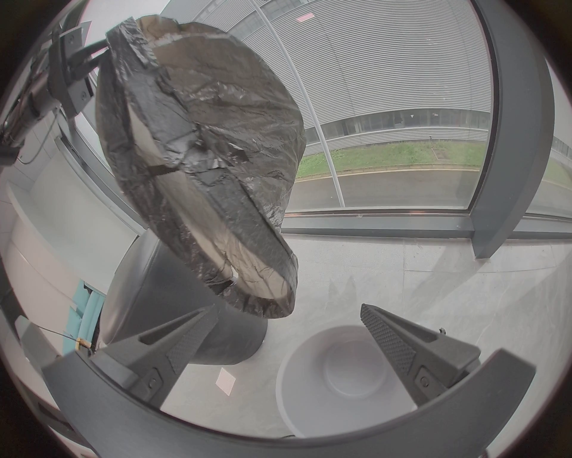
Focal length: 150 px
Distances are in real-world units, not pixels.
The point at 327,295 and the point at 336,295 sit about 0.030m from each other.
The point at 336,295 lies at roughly 0.467m from the camera.
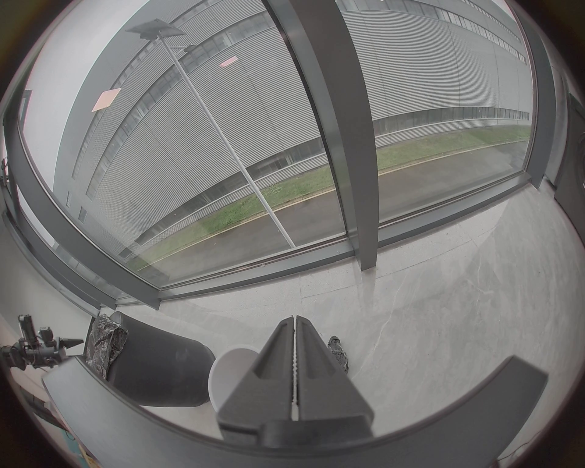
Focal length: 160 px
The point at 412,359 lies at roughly 0.333m from the camera.
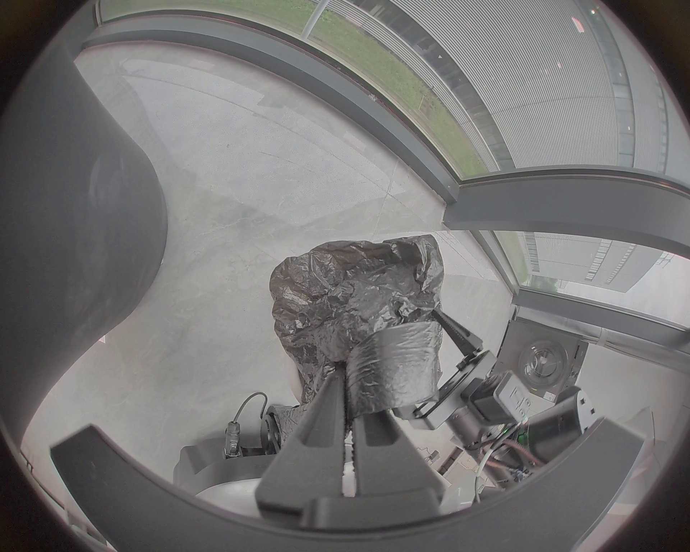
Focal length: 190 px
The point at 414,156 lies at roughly 0.433m from the camera.
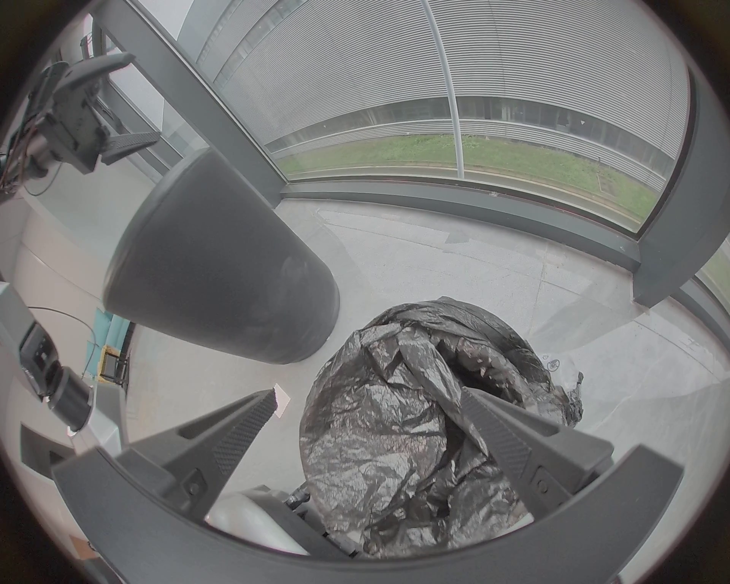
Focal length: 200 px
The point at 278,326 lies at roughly 0.348m from the camera.
